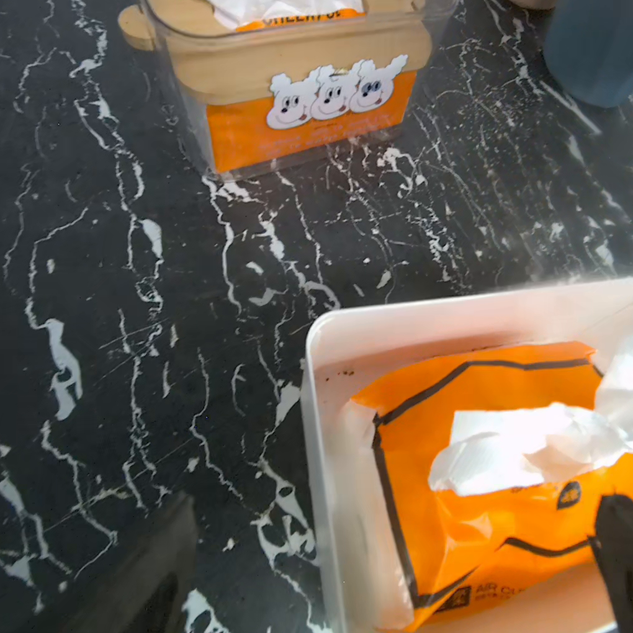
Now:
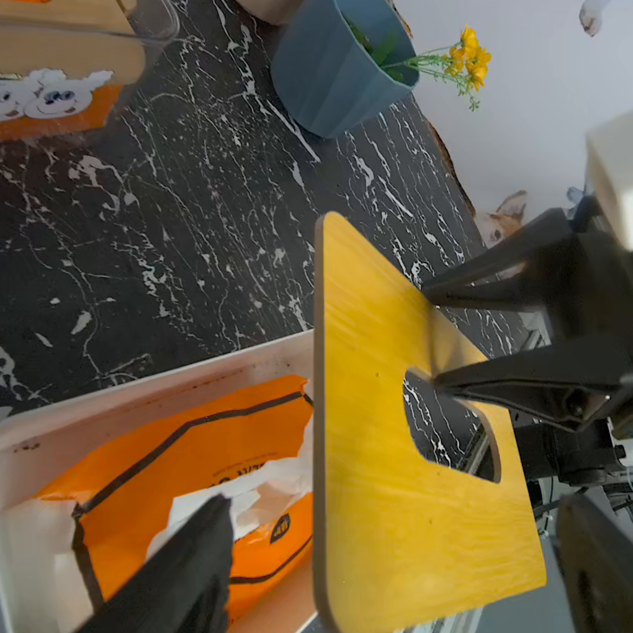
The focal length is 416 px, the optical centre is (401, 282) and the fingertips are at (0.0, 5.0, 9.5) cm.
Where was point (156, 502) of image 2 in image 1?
[439, 428]
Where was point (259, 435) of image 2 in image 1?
[541, 393]
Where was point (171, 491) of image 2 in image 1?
[452, 420]
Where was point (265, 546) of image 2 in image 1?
[551, 510]
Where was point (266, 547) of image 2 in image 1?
[552, 513]
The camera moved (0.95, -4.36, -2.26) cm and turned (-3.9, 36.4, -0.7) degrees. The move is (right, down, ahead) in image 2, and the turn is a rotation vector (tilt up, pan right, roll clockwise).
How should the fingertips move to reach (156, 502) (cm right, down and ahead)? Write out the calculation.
Match in image 1: (439, 428)
Lens distortion: small
Corrected for the turn = (439, 428) rotated by (3.9, -36.4, 0.7) degrees = (150, 416)
Shift in y = 416 - 502 = -86 px
Pixels from centre = 416 - 282 = 134 px
Depth = (focal length * move down - pixels from centre * move ahead) / shift = (416 * (-4.36) - 134 * (-2.26)) / (-86) = (-1813.76 - (-302.84)) / (-86) = -1510.92 / (-86) = 17.6 cm
Right of the camera: about -10.4 cm
Down from the camera: about 8.7 cm
From the fingertips = (right, down, depth) - fingertips = (-10.4, 8.7, 17.6) - (0.0, 5.0, 9.5) = (-10.4, 3.7, 8.1) cm
Between the fingers? no
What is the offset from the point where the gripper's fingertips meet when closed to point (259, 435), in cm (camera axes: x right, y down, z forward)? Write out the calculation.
Match in image 1: (541, 393)
Lens distortion: small
Corrected for the turn = (541, 393) rotated by (3.9, -36.4, 0.7) degrees = (266, 362)
Shift in y = 362 - 435 = -73 px
Pixels from centre = 362 - 282 = 80 px
Depth = (focal length * move down - pixels from centre * move ahead) / shift = (416 * (-4.36) - 80 * (-2.26)) / (-73) = (-1813.76 - (-180.8)) / (-73) = -1632.96 / (-73) = 22.4 cm
Right of the camera: about -7.6 cm
Down from the camera: about 7.7 cm
From the fingertips = (right, down, depth) - fingertips = (-7.6, 7.7, 22.4) - (0.0, 5.0, 9.5) = (-7.6, 2.7, 12.9) cm
Between the fingers? no
